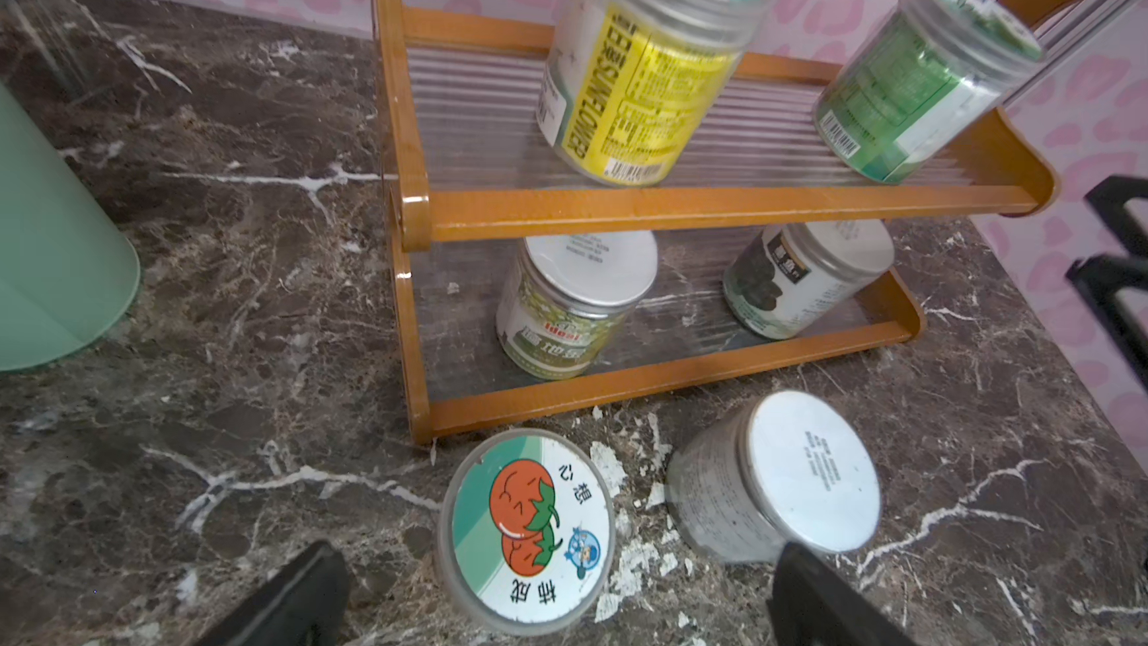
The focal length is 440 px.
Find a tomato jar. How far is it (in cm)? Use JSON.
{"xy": [527, 508], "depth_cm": 20.8}
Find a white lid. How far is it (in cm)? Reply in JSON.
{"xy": [809, 458], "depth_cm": 24.9}
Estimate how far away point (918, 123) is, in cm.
26.8
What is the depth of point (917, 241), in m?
0.571
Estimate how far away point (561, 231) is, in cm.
20.4
